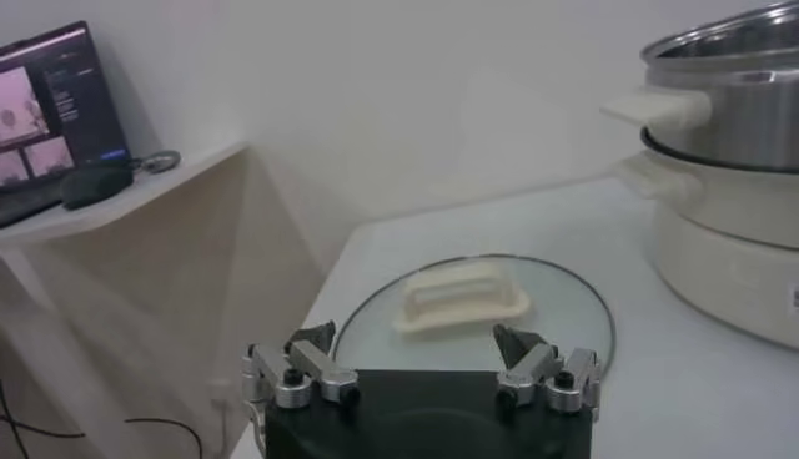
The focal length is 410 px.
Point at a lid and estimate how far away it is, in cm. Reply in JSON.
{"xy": [569, 317], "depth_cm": 40.3}
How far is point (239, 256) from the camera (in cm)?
86.0
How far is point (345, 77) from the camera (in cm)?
68.3
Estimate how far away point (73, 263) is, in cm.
94.4
